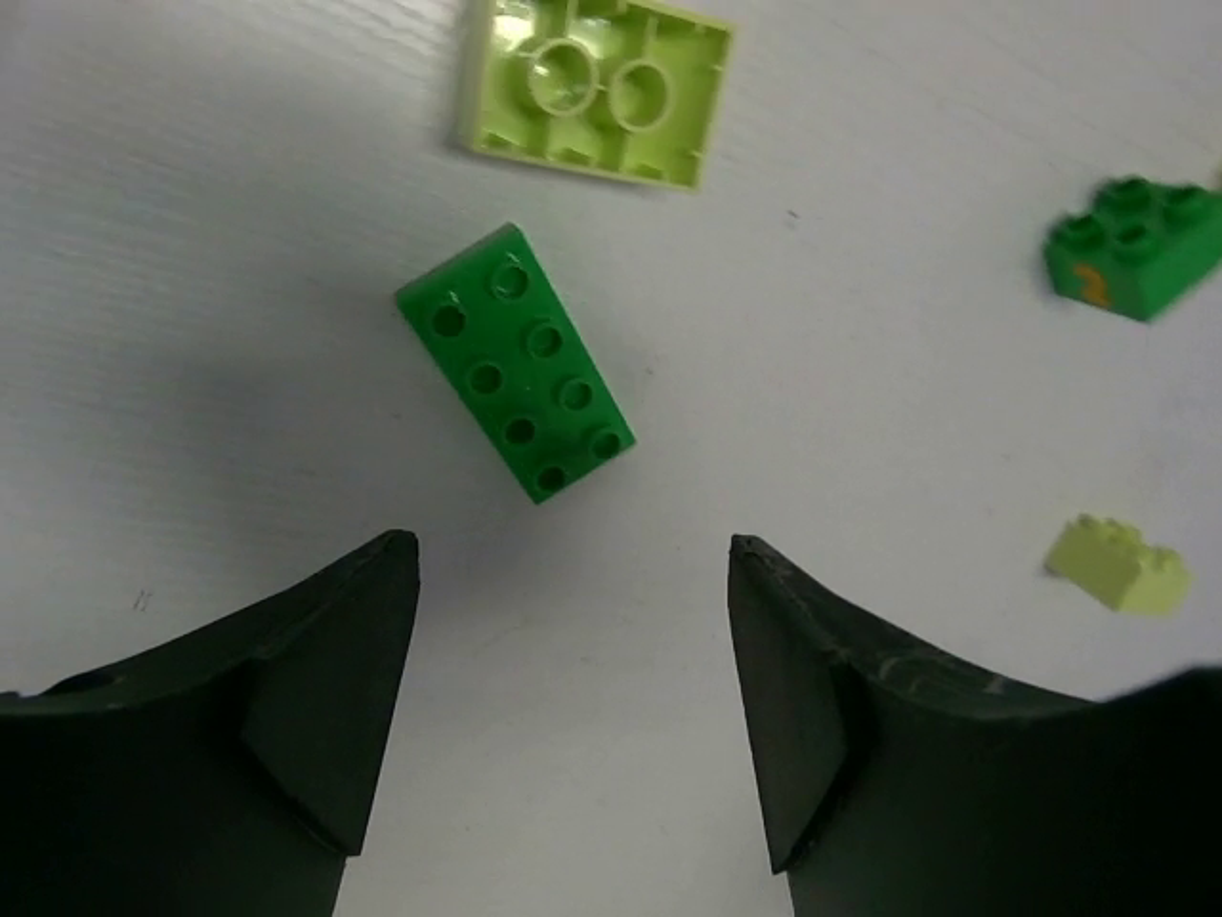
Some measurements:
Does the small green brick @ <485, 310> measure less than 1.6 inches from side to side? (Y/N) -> Y.
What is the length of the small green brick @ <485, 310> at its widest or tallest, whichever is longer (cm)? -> 6.3 centimetres.
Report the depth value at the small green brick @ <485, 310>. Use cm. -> 16.7 centimetres.
